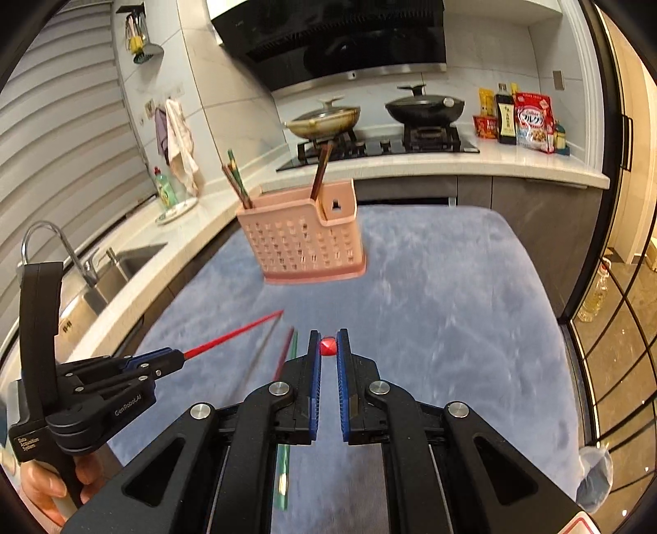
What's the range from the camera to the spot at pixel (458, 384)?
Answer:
9.4 inches
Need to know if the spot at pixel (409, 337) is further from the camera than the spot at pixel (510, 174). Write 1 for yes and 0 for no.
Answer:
0
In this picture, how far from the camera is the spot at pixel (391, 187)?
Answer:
30.0 inches
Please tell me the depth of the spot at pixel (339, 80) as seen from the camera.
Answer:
38.0 inches
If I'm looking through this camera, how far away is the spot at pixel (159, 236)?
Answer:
28.2 inches
